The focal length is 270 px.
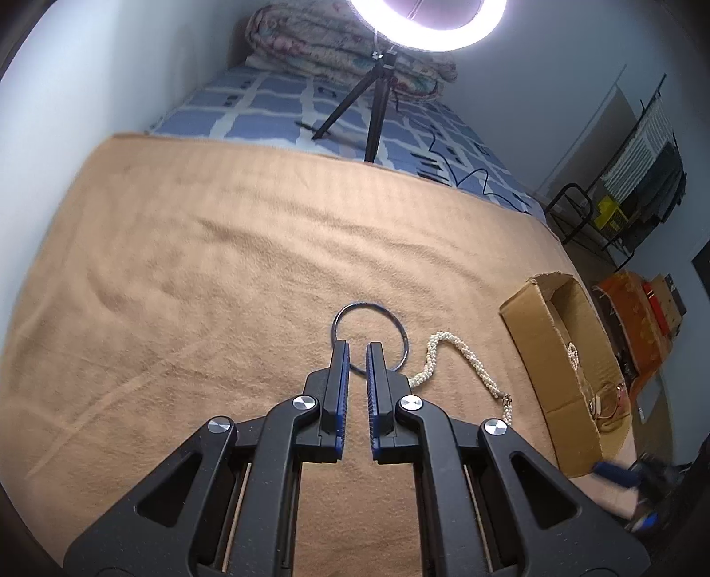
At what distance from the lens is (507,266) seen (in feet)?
1.259

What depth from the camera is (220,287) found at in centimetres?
20.8

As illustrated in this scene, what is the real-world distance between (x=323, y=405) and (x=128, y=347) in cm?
17.6

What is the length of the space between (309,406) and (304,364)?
127mm

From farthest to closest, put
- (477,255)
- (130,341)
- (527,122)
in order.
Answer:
(527,122) > (477,255) > (130,341)

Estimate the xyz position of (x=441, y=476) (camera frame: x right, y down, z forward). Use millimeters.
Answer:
(20, 46, 50)

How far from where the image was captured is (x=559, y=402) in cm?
21.7

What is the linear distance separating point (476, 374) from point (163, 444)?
10.89 inches

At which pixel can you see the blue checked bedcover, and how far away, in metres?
(284, 107), 0.496 metres

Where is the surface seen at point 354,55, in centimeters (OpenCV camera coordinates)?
(-0.5, -75.4, 68.7)

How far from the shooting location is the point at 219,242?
23.3 centimetres

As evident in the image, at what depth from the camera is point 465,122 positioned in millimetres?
1379

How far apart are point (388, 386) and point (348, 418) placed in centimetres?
11.4

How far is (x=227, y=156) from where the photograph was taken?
0.307 m

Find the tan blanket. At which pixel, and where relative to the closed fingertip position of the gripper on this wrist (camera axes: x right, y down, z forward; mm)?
[222,275], offset (-113, -39, 84)

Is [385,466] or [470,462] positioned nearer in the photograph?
[470,462]

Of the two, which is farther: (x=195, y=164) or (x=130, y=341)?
(x=195, y=164)

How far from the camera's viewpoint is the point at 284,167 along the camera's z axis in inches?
12.93

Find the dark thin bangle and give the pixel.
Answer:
[368,335]

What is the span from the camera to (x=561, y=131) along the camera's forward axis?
1344mm
